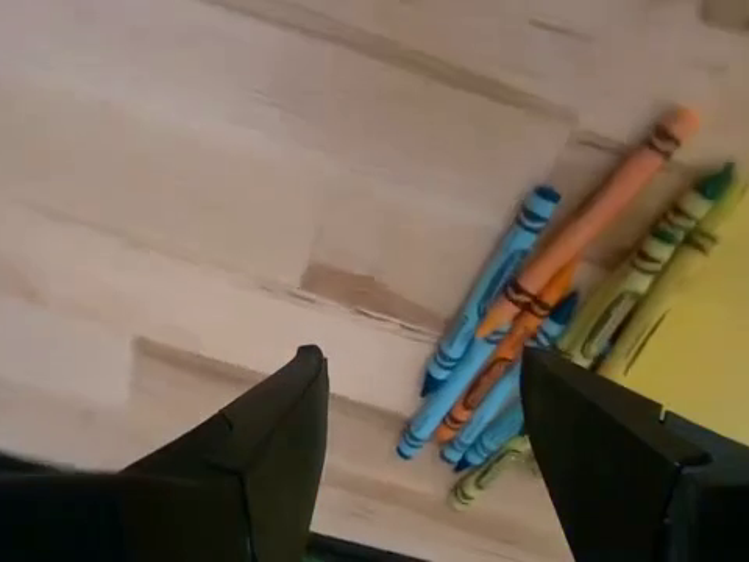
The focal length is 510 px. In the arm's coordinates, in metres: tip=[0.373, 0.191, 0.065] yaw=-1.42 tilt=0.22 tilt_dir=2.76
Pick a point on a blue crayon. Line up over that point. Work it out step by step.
Blue crayon: at (539, 205)
Spot straight below the gripper: (438, 227)
Offset right in the image ≈ 0.031 m
Offset up in the image ≈ 0.009 m
Image right, in the arm's axes = (cos(yaw), sin(yaw)) = (cos(-1.42), sin(-1.42)) = (0.150, -0.989)
Image up, in the arm's axes = (-sin(yaw), cos(yaw)) = (0.989, 0.150)
Move = offset right × image right + offset up × image up = 0.031 × (0.150, -0.989) + 0.009 × (0.989, 0.150) = (0.014, -0.029) m
Goal = tip + move = (0.373, 0.191) + (0.014, -0.029) = (0.387, 0.162) m
Distance to move = √(0.014² + (-0.029)²) = 0.032 m
Lined up already (within 0.02 m)? 0.032 ≥ 0.02, so no
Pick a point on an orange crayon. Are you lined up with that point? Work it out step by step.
Orange crayon: at (674, 130)
Spot straight below the gripper: (438, 227)
Offset right in the image ≈ 0.068 m
Offset up in the image ≈ 0.033 m
Image right, in the arm's axes = (cos(yaw), sin(yaw)) = (cos(-1.42), sin(-1.42)) = (0.150, -0.989)
Image up, in the arm's axes = (-sin(yaw), cos(yaw)) = (0.989, 0.150)
Move = offset right × image right + offset up × image up = 0.068 × (0.150, -0.989) + 0.033 × (0.989, 0.150) = (0.043, -0.062) m
Goal = tip + move = (0.373, 0.191) + (0.043, -0.062) = (0.416, 0.129) m
Distance to move = √(0.043² + (-0.062)²) = 0.075 m
Lined up (within 0.02 m)? 0.075 ≥ 0.02, so no
